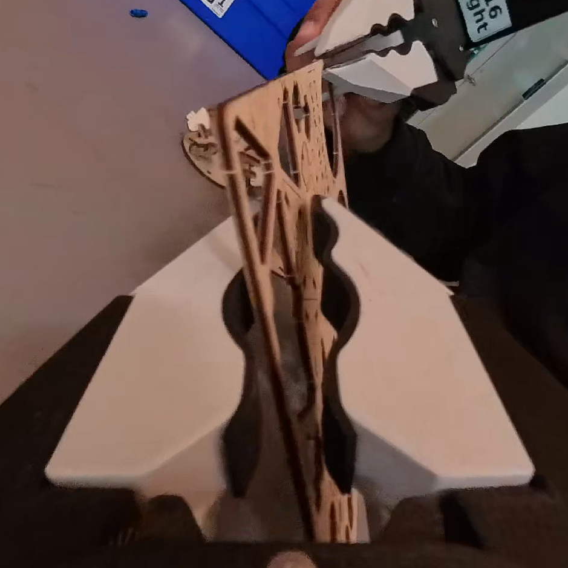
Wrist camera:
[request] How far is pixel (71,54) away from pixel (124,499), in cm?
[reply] approx 31.0 cm
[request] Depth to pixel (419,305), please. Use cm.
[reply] That's 9.3 cm.
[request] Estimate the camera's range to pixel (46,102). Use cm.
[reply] The camera is 25.2 cm from pixel (46,102).
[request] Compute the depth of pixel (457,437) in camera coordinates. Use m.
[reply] It's roughly 0.070 m from the lens.
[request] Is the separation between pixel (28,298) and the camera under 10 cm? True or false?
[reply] false
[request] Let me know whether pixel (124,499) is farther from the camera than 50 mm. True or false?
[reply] true
